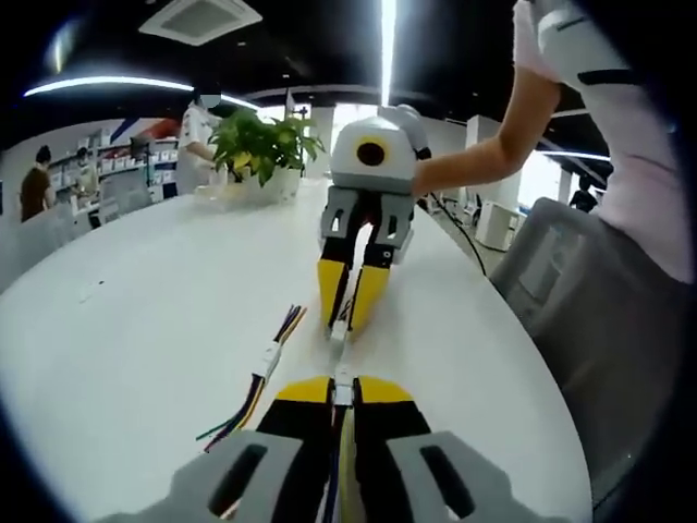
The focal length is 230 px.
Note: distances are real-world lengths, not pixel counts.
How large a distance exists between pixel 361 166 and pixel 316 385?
16.9 centimetres

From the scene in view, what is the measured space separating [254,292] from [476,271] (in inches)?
13.62

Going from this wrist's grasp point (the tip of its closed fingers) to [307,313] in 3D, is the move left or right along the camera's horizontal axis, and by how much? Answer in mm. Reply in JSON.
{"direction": "left", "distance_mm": 36}

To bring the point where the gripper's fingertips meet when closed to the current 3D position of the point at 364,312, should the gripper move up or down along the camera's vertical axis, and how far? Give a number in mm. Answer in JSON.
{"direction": "up", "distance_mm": 21}

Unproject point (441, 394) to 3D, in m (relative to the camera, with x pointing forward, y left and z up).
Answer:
(0.141, -0.069, -0.091)

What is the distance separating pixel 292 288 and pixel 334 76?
537.0 centimetres

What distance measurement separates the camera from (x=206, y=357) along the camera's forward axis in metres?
0.149

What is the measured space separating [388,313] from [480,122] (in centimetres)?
558.2

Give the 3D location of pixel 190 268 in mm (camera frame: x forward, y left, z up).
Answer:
(274, 226, 3)

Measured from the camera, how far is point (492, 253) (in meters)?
3.116

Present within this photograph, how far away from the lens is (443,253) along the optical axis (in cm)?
41.6

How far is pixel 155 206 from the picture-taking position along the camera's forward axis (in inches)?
28.61

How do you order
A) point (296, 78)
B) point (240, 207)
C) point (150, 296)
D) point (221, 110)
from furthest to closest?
point (221, 110) > point (296, 78) > point (240, 207) > point (150, 296)

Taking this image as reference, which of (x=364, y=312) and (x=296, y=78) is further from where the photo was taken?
(x=296, y=78)

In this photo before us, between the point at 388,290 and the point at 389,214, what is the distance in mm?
107

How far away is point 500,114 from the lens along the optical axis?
3.316m

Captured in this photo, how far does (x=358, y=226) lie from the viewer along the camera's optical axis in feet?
0.712

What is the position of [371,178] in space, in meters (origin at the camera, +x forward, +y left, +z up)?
(0.192, -0.022, 0.082)

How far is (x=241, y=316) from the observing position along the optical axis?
203 mm

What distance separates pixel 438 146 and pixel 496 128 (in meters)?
1.610

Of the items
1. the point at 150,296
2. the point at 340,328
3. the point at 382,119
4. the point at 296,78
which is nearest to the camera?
the point at 340,328

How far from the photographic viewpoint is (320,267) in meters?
0.173

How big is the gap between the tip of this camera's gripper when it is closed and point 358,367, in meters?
0.048

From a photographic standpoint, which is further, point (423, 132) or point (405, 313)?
point (405, 313)

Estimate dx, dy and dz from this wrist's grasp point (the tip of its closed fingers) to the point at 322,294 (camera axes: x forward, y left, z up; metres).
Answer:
(0.042, 0.015, 0.033)

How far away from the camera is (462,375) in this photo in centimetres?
15.7

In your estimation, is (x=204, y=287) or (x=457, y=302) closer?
(x=204, y=287)
